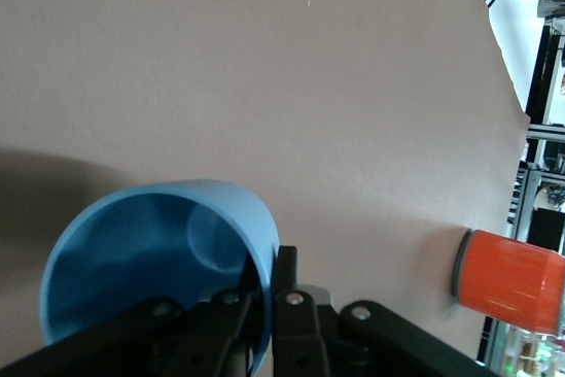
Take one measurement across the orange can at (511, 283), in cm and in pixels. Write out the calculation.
Actual size ~ 17.3 cm
Opposite edges: (501, 319), (523, 242)
Size in the image = sqrt((523 - 501)**2 + (319 - 242)**2) = 80 px
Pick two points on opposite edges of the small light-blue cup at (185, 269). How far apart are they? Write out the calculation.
Actual size ~ 7.2 cm
Opposite edges: (53, 251), (270, 281)
Size in the image = sqrt((270 - 53)**2 + (281 - 251)**2) = 219 px
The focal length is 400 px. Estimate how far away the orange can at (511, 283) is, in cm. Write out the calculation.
Depth = focal length * actual size / size in the image = 400 * 17.3 / 80 = 86.5 cm
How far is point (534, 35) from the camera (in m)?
1.28
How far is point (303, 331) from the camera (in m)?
0.10
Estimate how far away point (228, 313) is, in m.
0.11
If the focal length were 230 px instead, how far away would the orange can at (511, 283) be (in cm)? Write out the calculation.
Depth = focal length * actual size / size in the image = 230 * 17.3 / 80 = 49.7 cm
